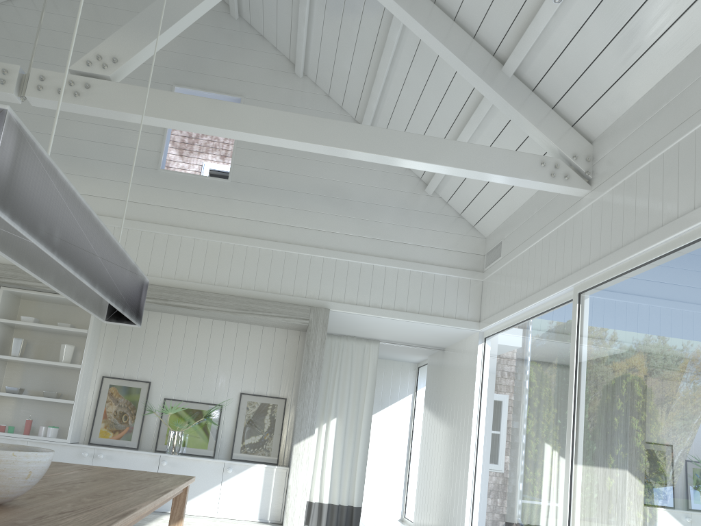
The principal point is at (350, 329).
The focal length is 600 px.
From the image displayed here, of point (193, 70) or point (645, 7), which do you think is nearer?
point (645, 7)

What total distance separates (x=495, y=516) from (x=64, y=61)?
640cm

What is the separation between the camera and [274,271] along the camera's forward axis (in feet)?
20.9

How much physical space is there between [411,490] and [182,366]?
4434 millimetres

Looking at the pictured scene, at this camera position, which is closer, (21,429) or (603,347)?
(603,347)

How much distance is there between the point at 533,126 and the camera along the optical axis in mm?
4441

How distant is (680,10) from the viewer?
3300mm

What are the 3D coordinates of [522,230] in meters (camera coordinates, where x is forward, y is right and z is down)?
(5.65, 1.61, -0.93)

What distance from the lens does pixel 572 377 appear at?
4350mm

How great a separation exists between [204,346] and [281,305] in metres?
0.99

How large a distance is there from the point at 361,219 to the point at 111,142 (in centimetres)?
276

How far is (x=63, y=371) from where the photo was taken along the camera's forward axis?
6.39 meters

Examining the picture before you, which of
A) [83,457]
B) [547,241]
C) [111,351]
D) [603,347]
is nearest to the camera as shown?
[603,347]

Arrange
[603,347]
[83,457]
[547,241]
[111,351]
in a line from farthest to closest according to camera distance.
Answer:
[111,351] → [83,457] → [547,241] → [603,347]

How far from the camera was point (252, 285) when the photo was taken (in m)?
6.30

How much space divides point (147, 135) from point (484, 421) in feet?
15.2

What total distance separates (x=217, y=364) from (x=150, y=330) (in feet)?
2.59

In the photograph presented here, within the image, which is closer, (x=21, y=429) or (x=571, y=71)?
(x=571, y=71)

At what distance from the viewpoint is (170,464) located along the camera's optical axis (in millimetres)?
5966

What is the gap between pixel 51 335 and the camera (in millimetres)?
6430

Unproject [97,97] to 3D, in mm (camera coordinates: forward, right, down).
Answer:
(4048, -1697, -1553)

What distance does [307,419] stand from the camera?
6063 millimetres

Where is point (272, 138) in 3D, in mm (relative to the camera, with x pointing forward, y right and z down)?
(4169, -537, -1321)
